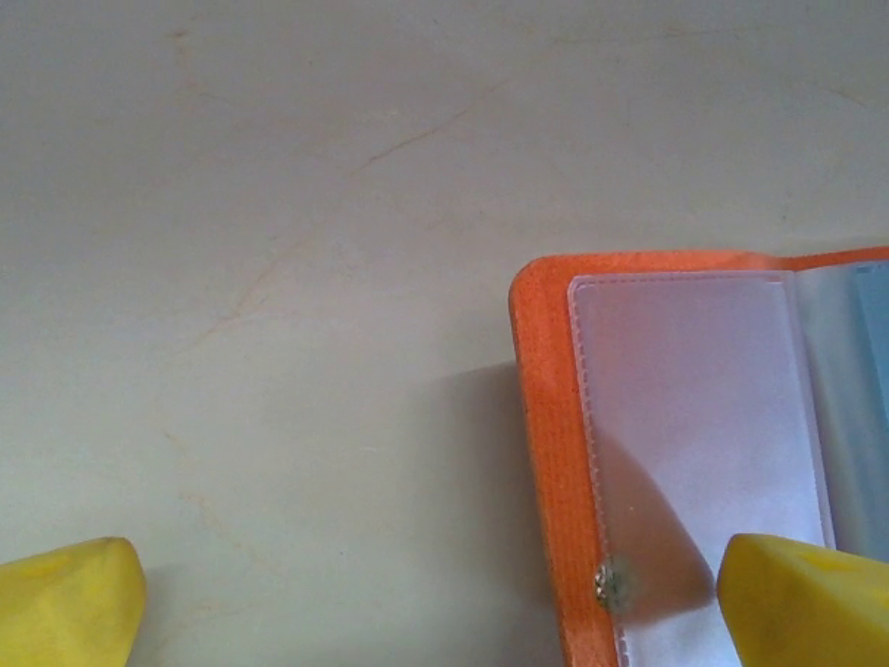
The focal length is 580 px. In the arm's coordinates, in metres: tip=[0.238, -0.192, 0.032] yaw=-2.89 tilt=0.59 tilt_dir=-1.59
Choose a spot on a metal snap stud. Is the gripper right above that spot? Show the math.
Metal snap stud: pixel (613, 585)
Spot straight below the gripper: (412, 544)
Error right in the picture ≈ 0.027 m
Error up in the picture ≈ -0.002 m
Picture right, in the arm's axes = (cos(yaw), sin(yaw)) = (cos(-2.89), sin(-2.89)) = (-0.969, -0.249)
Picture up, in the arm's axes = (-sin(yaw), cos(yaw)) = (0.249, -0.969)
Move = error right · picture right + error up · picture up = 0.027 · (-0.969, -0.249) + (-0.002) · (0.249, -0.969) = (-0.027, -0.005) m
New position = tip + move = (0.238, -0.192) + (-0.027, -0.005) = (0.211, -0.197) m
Length of the move = √((-0.027)² + (-0.005)²) = 0.027 m
Lined up (within 0.02 m)? 0.027 ≥ 0.02, so no
